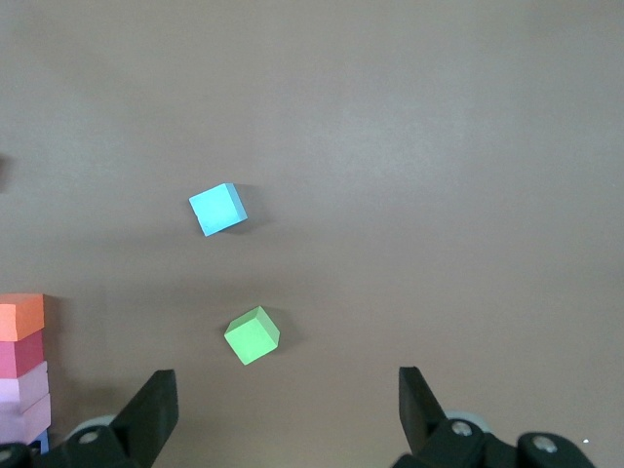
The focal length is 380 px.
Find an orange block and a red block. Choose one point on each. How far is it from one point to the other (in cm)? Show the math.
Orange block: at (20, 309), depth ≈ 58.2 cm
Red block: at (22, 355), depth ≈ 58.7 cm
Difference in the image plane ≈ 7.3 cm
Depth difference = 58.7 − 58.2 = 0.5 cm
Total distance = √(difference in the image plane² + depth difference²) = √(7.3² + 0.5²) = 7.3 cm
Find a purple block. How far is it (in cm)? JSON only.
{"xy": [20, 392], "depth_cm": 58.3}
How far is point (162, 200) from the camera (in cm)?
61.0
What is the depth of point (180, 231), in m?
0.617
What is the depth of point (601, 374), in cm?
65.4
